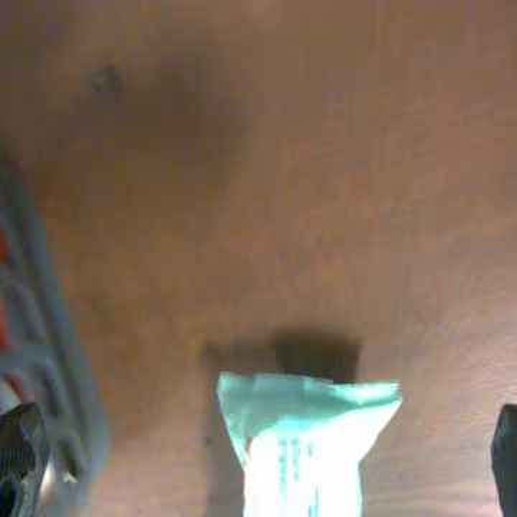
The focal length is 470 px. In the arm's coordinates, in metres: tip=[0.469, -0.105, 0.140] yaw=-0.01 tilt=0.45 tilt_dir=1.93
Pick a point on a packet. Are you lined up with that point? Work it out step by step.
Packet: at (306, 422)
Where the gripper would land: (322, 324)
Error right in the image ≈ -0.004 m
Error up in the image ≈ -0.036 m
Image right, in the arm's axes = (cos(yaw), sin(yaw)) = (cos(-0.01), sin(-0.01)) = (1.000, -0.010)
Image up, in the arm's axes = (-sin(yaw), cos(yaw)) = (0.010, 1.000)
Move = error right × image right + error up × image up = -0.004 × (1.000, -0.010) + (-0.036) × (0.010, 1.000) = (-0.004, -0.036) m
Goal = tip + move = (0.469, -0.105) + (-0.004, -0.036) = (0.465, -0.141) m
Length of the move = √((-0.004)² + (-0.036)²) = 0.036 m
Lined up (within 0.02 m)? 0.036 ≥ 0.02, so no
